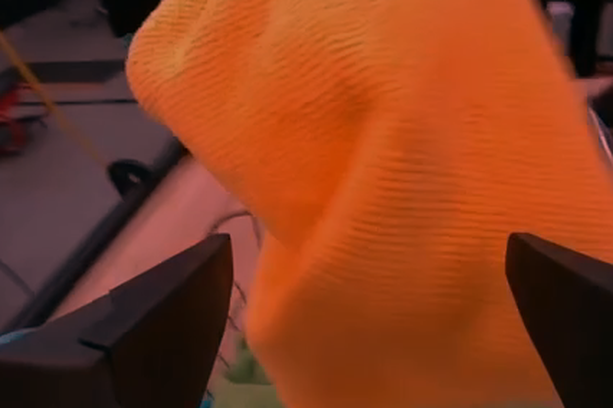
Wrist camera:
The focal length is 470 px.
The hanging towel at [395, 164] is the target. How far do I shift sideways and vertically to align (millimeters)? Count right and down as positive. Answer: 7, -19
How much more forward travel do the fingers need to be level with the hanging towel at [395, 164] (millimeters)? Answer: 16
